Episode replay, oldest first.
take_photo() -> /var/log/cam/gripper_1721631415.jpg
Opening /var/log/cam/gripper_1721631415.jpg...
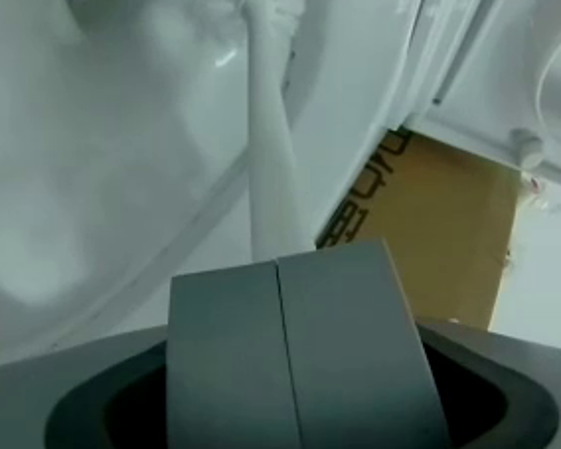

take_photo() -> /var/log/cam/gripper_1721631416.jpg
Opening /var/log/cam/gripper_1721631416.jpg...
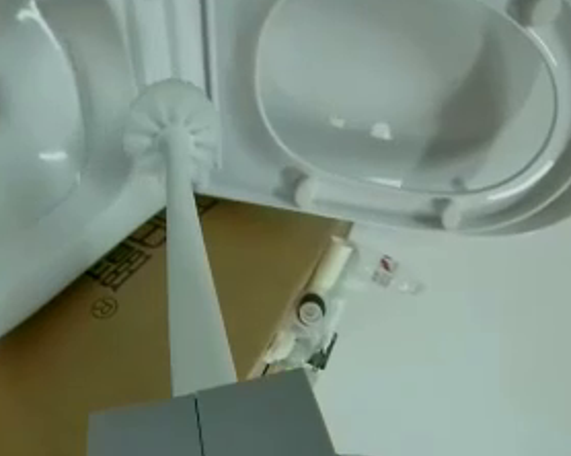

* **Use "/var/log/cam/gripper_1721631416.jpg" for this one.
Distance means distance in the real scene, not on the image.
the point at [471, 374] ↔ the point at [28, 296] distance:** 1024 mm
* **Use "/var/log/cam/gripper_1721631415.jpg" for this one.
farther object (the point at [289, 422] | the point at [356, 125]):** the point at [356, 125]
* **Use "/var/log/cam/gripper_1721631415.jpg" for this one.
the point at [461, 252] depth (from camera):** 351 mm
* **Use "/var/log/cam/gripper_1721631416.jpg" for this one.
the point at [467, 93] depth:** 382 mm
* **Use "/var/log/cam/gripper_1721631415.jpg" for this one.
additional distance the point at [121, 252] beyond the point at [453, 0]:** 83 mm
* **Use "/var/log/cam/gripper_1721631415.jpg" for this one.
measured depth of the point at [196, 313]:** 82 mm
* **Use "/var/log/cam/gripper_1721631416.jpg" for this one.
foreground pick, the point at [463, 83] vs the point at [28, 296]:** the point at [28, 296]
